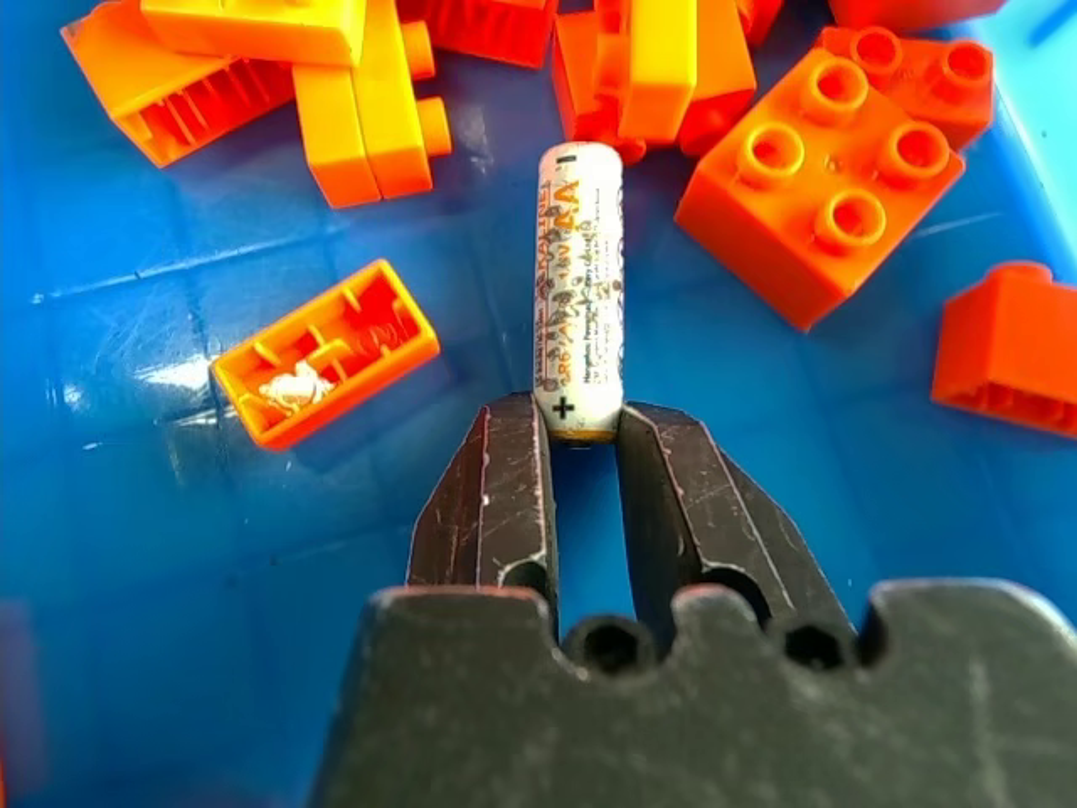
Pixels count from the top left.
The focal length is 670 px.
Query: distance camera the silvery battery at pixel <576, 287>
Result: Approximately 4.2in.
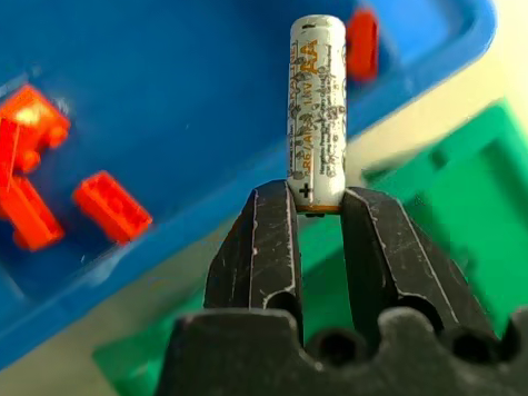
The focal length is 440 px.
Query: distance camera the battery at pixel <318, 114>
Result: Approximately 4.3in.
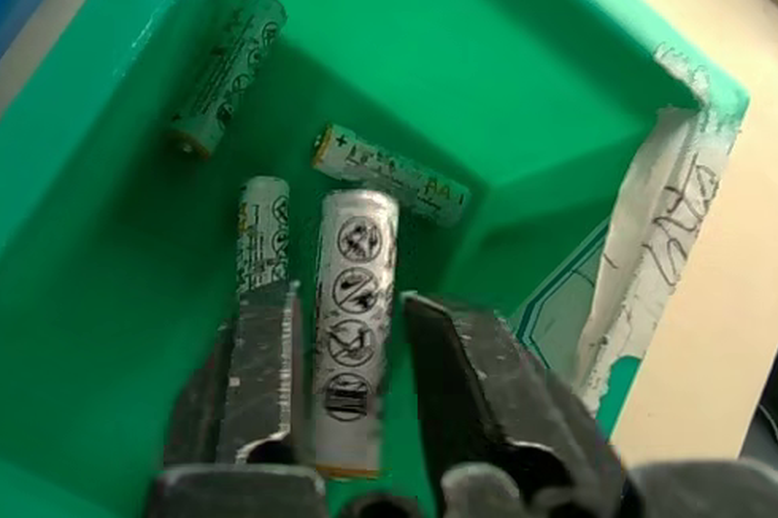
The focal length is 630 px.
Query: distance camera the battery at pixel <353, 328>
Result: Approximately 4.9in.
